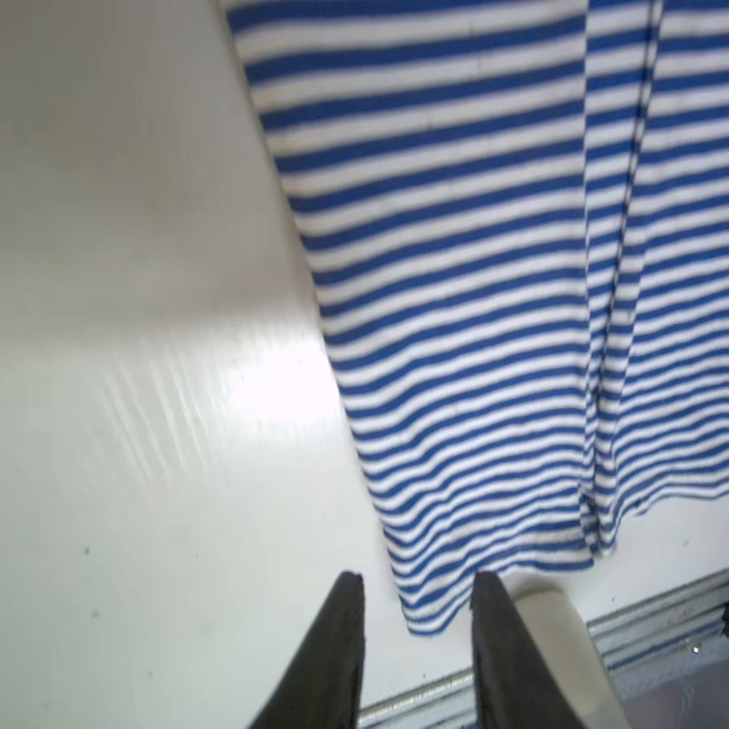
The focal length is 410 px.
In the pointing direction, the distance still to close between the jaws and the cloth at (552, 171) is 81 millimeters.
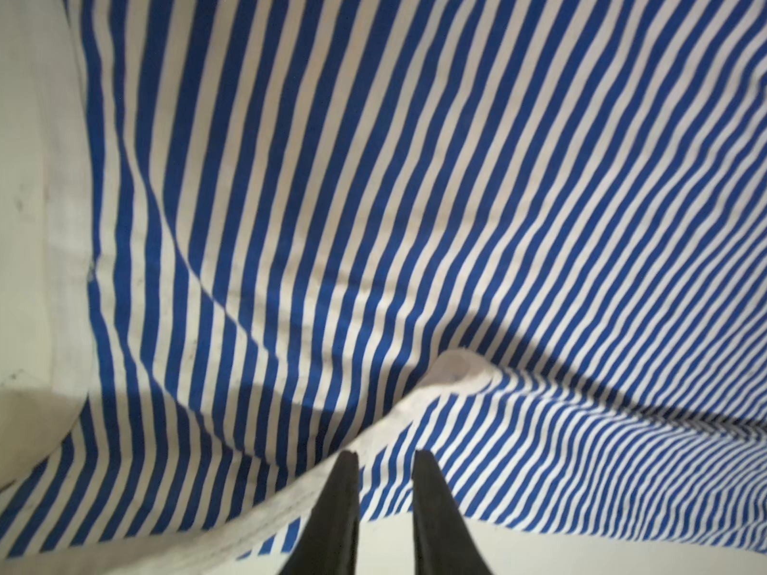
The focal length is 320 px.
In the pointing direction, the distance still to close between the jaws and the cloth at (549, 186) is 66 millimeters.
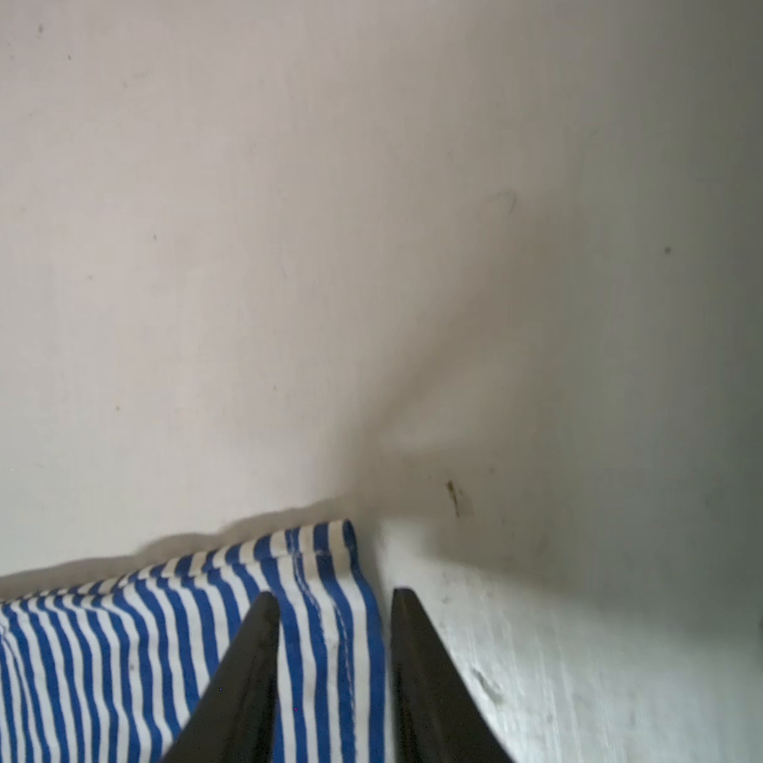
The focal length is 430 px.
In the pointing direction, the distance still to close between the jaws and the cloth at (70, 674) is 29 millimeters.
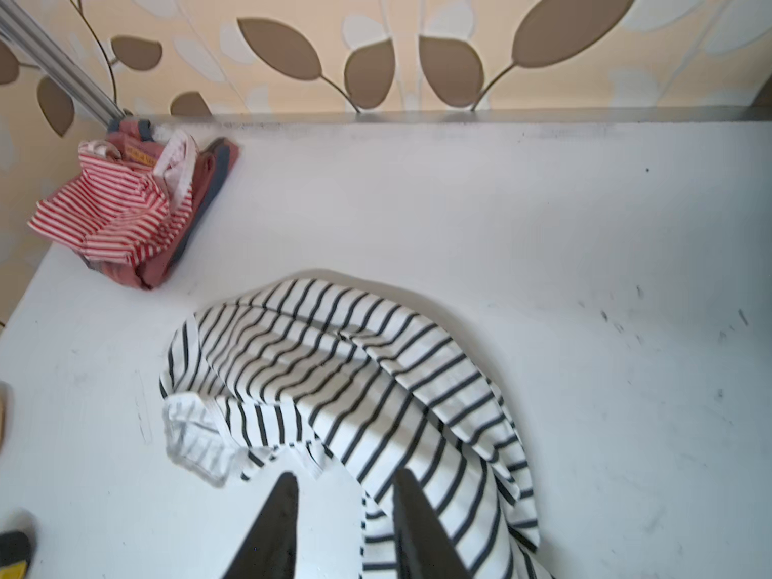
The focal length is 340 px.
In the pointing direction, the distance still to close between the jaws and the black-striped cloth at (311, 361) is 235 millimeters.
